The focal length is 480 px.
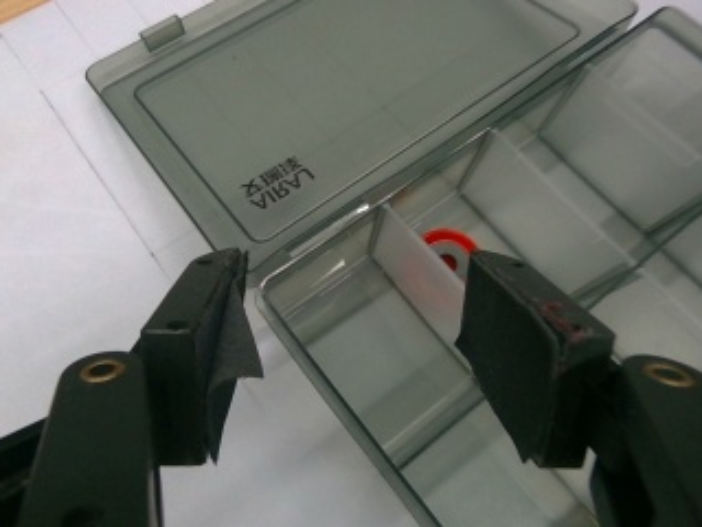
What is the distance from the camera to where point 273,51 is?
225 mm

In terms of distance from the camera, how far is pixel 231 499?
15.6cm

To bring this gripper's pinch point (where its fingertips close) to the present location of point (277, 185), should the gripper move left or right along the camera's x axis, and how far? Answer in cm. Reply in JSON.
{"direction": "left", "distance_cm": 3.1}

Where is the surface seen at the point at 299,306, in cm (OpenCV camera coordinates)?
(-2.0, 1.6, 18.1)

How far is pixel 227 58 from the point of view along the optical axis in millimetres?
221

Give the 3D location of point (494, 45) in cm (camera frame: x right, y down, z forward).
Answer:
(6.9, -10.6, 23.7)

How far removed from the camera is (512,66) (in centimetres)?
23.3

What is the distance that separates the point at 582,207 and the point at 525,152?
0.109ft

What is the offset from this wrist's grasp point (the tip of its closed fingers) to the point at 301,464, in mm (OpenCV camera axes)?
(-17, 61, 48)

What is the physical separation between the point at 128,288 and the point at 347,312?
0.086 meters

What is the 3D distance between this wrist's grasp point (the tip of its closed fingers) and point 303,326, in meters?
0.069

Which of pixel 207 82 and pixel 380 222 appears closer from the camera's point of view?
pixel 380 222

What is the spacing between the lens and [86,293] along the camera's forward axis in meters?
0.176

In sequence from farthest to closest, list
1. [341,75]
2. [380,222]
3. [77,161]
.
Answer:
[341,75], [77,161], [380,222]

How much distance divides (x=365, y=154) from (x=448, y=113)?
0.045 meters

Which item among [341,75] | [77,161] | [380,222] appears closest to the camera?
[380,222]

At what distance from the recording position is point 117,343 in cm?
17.1

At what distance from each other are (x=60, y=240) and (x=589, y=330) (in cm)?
18.9

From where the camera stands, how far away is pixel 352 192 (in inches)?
7.92

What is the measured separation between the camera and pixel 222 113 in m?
0.210

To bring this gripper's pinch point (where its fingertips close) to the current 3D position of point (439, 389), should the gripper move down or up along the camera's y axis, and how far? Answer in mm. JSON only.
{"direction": "down", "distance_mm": 38}

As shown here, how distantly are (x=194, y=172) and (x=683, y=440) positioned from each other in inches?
7.30

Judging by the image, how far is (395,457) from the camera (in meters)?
0.165

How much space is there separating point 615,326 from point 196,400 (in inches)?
6.18

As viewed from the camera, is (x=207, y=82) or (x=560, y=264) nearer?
(x=560, y=264)

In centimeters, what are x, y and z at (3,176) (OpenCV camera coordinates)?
(-14.9, -3.7, 19.1)

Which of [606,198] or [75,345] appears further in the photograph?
[606,198]
